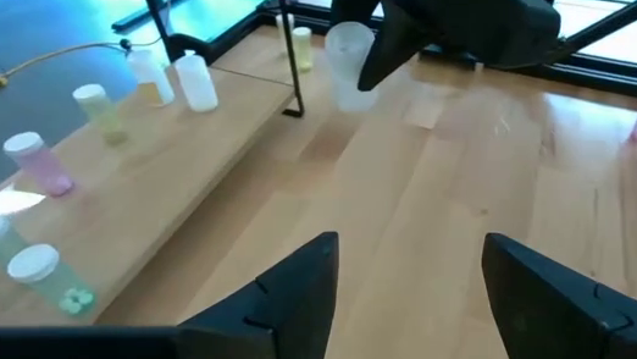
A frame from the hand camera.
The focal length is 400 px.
Input: Hey, is the bottle at (25, 147) within 250 mm of your fingertips right now? Return a boolean.
Output: False
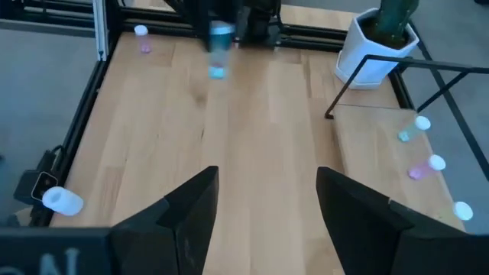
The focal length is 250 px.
Input: Hey, is the white cap at (462, 210) within 1000 mm of your fingertips right now? Return a boolean.
Output: True
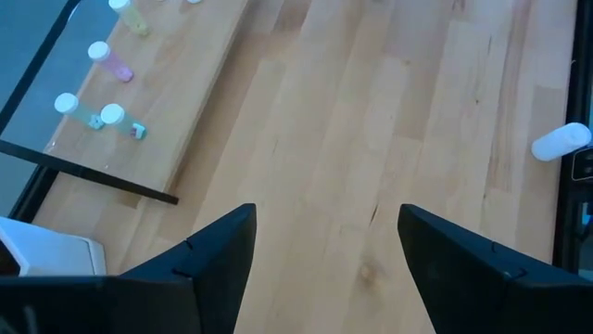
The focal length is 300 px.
Input: Hey, is the white bottle at (569, 137) within 300 mm of your fingertips right now? Return a boolean.
Output: False
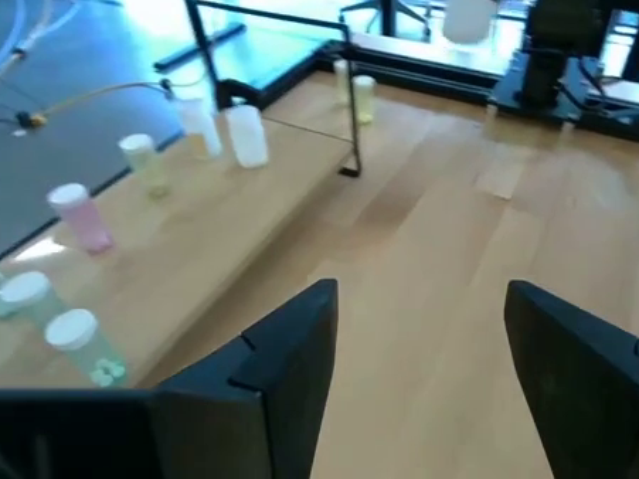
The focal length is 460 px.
Input: Hey, is the pink bottle at (71, 203) within 200 mm of your fingertips right now? Return a boolean.
Output: False
